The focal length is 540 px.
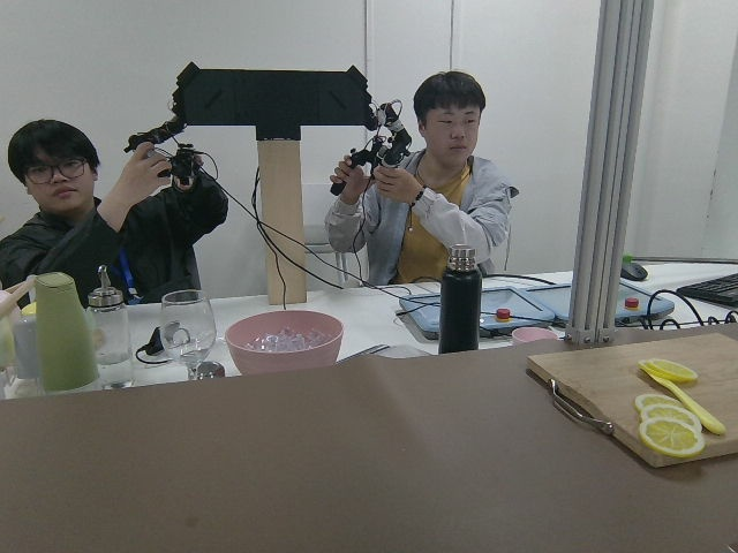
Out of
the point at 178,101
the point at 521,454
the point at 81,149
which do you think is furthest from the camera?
the point at 81,149

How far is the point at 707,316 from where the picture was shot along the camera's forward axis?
1231mm

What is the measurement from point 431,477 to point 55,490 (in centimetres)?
35.0

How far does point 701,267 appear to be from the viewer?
5.327 ft

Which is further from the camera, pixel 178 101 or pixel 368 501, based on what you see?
pixel 178 101

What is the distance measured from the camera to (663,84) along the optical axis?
97.28 inches

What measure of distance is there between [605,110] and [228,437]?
627 mm

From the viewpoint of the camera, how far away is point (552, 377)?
67.7cm

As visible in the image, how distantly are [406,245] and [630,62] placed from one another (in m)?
1.030

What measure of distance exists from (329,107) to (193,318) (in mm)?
677

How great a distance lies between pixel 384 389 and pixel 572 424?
221 mm

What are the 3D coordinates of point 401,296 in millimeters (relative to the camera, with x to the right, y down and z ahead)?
(83, 44, 1375)

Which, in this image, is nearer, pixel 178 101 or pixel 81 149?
pixel 178 101

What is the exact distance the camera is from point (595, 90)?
0.718 meters

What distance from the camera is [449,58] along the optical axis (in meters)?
2.595

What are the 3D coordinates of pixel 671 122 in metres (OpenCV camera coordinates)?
(1.405, -0.731, 2.489)

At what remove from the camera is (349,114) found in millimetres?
1246

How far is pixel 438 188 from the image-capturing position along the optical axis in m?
1.642

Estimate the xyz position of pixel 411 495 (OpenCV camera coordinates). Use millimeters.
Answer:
(37, 196, 485)

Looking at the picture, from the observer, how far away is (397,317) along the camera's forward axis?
1.233 meters

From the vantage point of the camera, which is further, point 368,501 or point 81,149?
point 81,149

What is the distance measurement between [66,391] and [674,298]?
1332 mm

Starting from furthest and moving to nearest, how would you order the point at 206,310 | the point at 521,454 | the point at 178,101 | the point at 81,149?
the point at 81,149 → the point at 178,101 → the point at 206,310 → the point at 521,454
